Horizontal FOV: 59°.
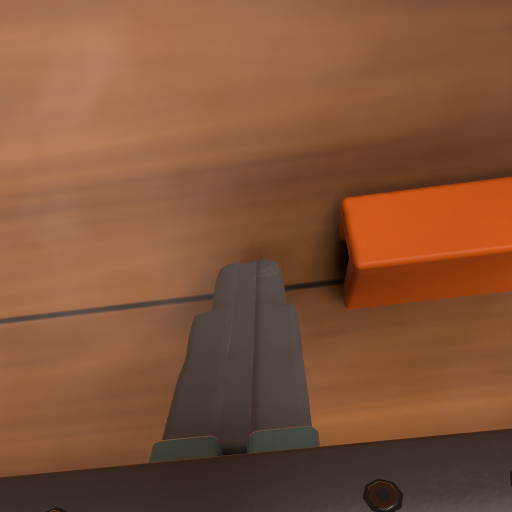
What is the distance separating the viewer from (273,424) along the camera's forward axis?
0.08 meters

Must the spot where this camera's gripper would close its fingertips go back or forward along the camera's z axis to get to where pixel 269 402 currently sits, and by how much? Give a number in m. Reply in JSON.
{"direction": "back", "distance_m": 0.067}

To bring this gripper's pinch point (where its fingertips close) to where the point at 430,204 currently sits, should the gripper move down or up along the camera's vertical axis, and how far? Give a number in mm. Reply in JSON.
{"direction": "up", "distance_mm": 31}

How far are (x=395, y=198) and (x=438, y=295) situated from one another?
0.04 metres

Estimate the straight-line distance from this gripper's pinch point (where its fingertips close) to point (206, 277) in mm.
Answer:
22

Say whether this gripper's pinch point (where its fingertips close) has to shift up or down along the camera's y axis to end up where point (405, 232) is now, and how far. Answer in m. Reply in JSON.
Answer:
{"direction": "up", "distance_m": 0.021}

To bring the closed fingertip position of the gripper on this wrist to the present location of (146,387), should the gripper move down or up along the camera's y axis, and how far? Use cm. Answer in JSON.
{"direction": "down", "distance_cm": 4.0}

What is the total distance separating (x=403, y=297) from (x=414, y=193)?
0.132 ft

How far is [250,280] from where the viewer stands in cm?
13.5

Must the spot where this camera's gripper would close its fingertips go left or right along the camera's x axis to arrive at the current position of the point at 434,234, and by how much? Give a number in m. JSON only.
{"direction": "right", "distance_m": 0.055}

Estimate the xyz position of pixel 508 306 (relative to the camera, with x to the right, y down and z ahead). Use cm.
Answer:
(9.6, 1.9, 17.0)

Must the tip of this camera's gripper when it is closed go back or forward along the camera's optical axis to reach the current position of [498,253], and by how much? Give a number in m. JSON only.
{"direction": "back", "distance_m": 0.018}

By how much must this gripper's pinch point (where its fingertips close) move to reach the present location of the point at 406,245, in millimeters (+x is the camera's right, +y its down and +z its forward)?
(46, -17, -16)

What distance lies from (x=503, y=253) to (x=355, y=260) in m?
0.04

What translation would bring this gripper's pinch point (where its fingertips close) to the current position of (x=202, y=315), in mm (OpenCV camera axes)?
(-14, 2, -34)

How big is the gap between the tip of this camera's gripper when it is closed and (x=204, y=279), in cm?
2.3

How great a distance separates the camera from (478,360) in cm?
18.1

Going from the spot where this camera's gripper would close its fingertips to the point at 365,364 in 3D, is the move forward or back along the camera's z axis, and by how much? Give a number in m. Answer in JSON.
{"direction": "forward", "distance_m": 0.029}

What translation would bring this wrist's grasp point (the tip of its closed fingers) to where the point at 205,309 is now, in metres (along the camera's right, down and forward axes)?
(-0.019, 0.006, 0.018)

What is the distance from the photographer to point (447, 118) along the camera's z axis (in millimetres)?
142
